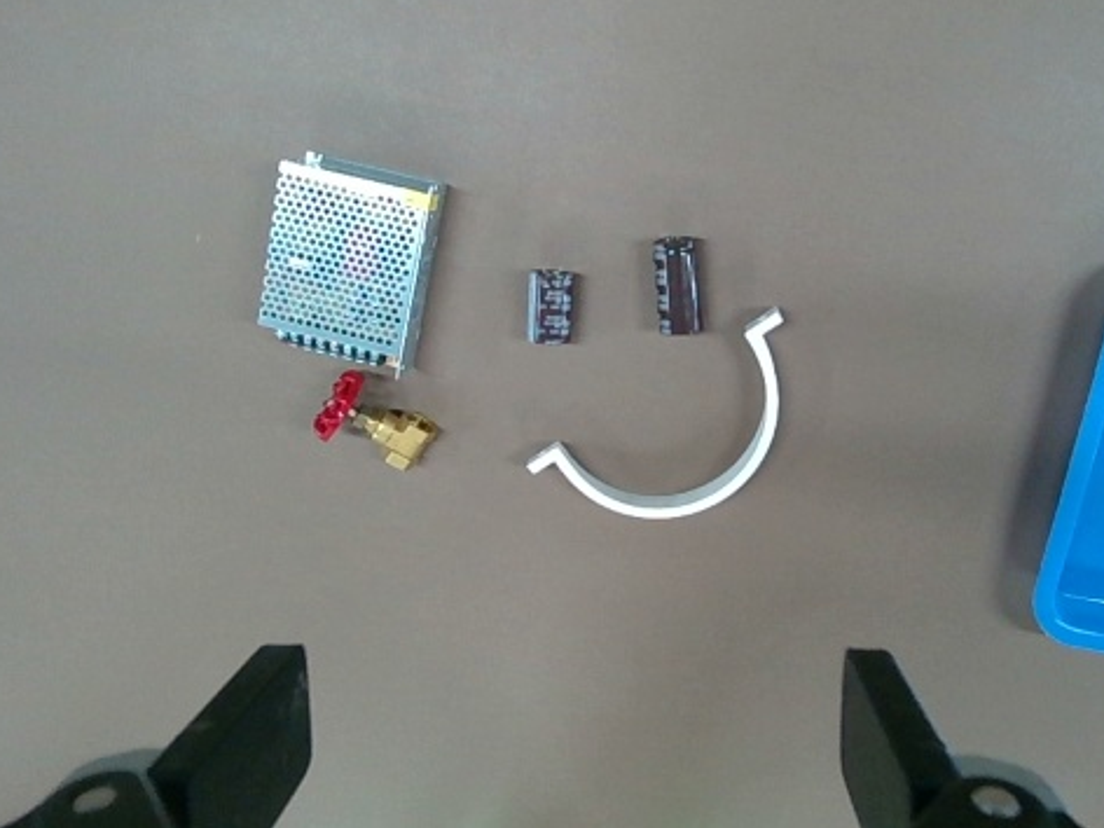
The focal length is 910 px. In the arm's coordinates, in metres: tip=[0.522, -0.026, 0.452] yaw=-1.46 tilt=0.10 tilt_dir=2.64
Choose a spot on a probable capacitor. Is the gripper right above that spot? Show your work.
Probable capacitor: at (679, 293)
Going straight down, the gripper lands at: (655, 333)
Error right in the picture ~ 0.016 m
Error up in the picture ~ 0.029 m
Picture right, in the arm's axes = (cos(yaw), sin(yaw)) = (cos(-1.46), sin(-1.46)) = (0.111, -0.994)
Picture up, in the arm's axes = (-sin(yaw), cos(yaw)) = (0.994, 0.111)
Move = error right * picture right + error up * picture up = 0.016 * (0.111, -0.994) + 0.029 * (0.994, 0.111) = (0.031, -0.013) m
New position = tip + move = (0.522, -0.026) + (0.031, -0.013) = (0.553, -0.039) m
Distance to move = sqrt(0.031**2 + (-0.013)**2) = 0.034 m
Lined up (within 0.02 m)? 0.034 >= 0.02, so no
